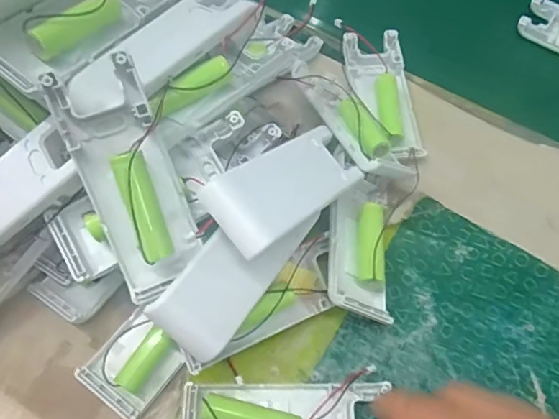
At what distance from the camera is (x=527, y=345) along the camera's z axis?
0.887 ft

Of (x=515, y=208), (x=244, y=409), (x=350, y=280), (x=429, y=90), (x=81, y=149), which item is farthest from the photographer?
(x=429, y=90)

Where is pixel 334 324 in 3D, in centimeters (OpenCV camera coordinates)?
(3.1, 6.5, 27.5)

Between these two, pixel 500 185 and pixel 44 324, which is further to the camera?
pixel 500 185

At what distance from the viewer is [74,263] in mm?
228

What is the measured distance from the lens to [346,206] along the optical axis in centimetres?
28.3

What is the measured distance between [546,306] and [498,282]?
0.095 feet

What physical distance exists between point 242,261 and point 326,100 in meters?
0.142

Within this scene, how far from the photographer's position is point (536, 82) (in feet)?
2.653

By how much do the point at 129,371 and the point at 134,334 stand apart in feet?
0.084

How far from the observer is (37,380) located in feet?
0.843

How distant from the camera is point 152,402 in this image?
24.9 centimetres

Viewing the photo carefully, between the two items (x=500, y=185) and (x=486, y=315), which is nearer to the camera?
(x=486, y=315)

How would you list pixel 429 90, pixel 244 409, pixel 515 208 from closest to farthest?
pixel 244 409
pixel 515 208
pixel 429 90

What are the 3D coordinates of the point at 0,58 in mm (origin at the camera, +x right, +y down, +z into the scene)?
(-125, -67, 223)

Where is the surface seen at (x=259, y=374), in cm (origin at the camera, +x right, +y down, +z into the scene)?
(-1.1, 8.8, 25.9)

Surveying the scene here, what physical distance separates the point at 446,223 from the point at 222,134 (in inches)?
5.90

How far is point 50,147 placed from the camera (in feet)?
0.761

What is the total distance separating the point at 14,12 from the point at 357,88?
21.0 cm

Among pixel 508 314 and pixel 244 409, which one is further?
pixel 508 314

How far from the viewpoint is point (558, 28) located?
39.8 centimetres

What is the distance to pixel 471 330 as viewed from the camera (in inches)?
10.77

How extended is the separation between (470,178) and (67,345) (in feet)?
0.854
